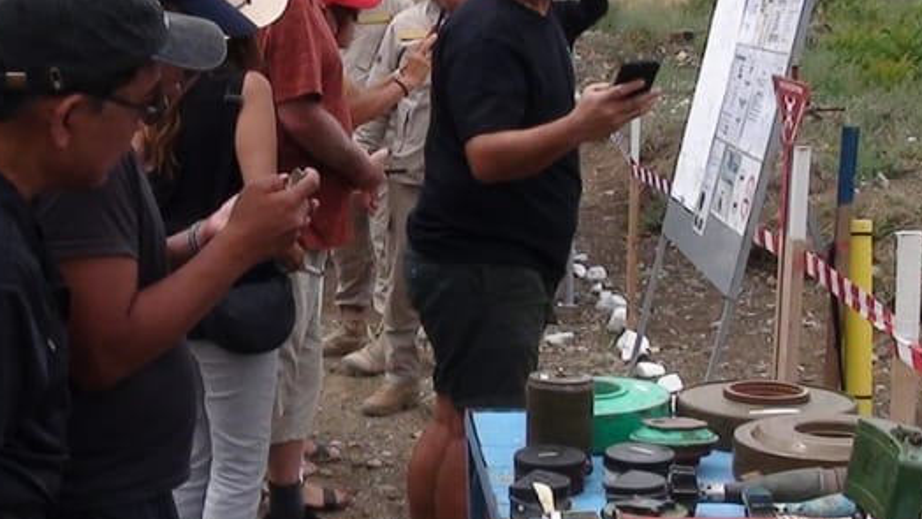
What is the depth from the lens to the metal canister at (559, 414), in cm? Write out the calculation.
Edges: (559, 375), (559, 448)
Real span parallel to the image plane: about 13.3 cm
Span in the image = 448 - 375 = 73 px
Focal length: about 1690 px
Depth = focal length * real span / span in the image = 1690 * 13.3 / 73 = 307.9 cm
